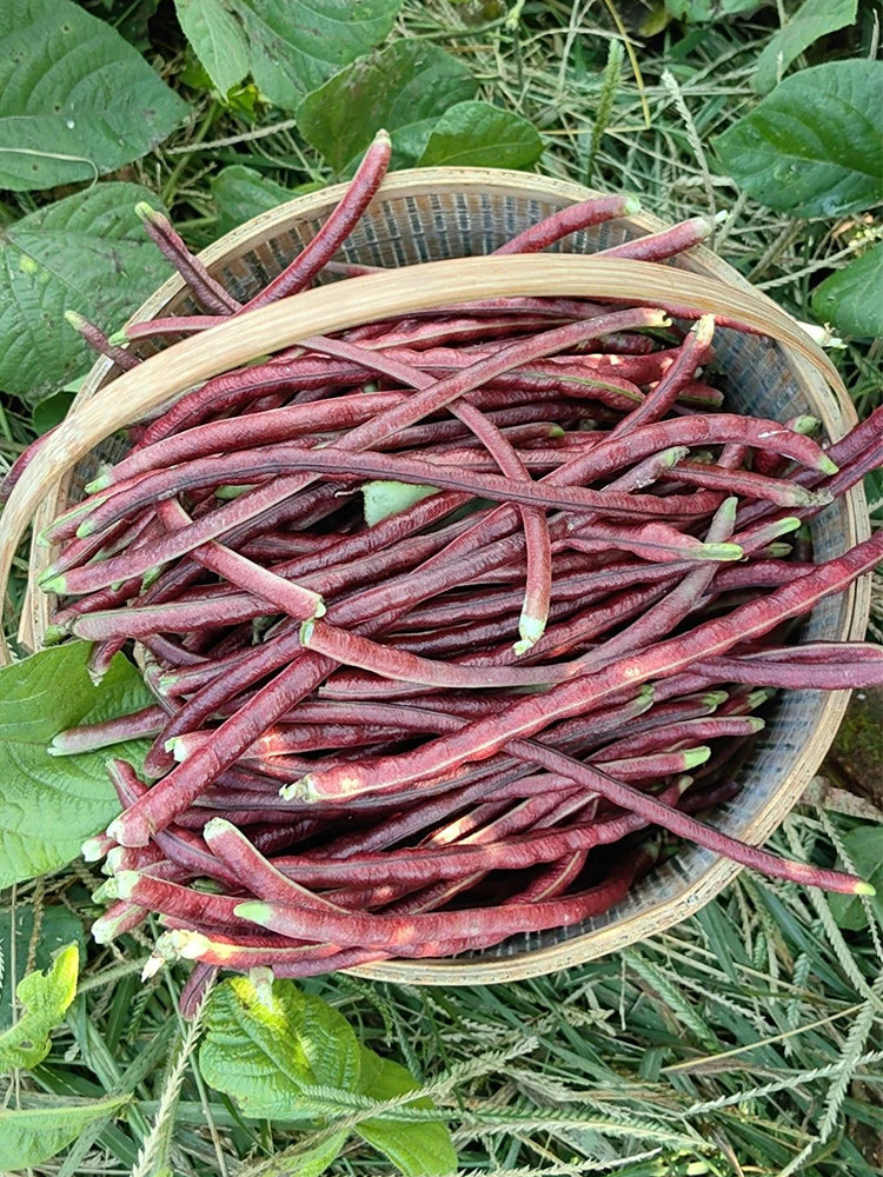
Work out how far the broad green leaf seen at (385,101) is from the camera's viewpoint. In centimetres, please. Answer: 69.7
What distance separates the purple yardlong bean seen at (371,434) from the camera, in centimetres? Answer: 58.7
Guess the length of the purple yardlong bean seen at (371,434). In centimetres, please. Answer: 25.3
